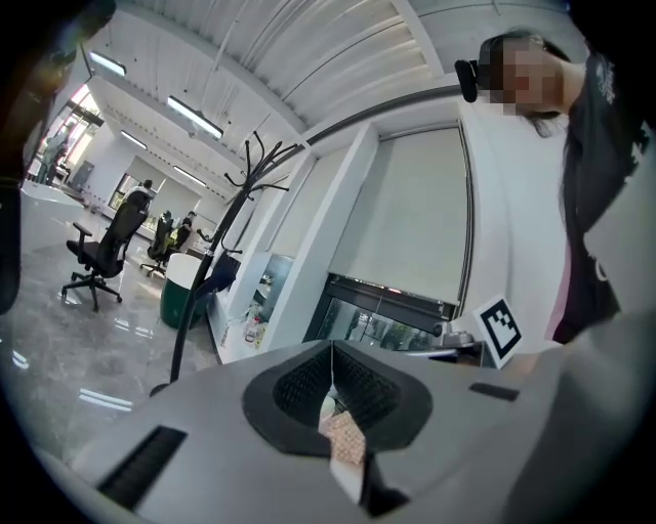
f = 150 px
nearer item, the surface at (219, 214) vs the surface at (301, 192) - The surface at (301, 192)
more distant of the surface at (384, 149) / the surface at (318, 213) - The surface at (384, 149)
lens-to-surface at (410, 248) distance - 2.6 ft
the surface at (410, 248)–the surface at (384, 149) distance - 3.5 ft
the surface at (293, 294) observed depth - 2.9 ft
spatial distance the surface at (210, 195) to the surface at (301, 192) - 17.8 ft
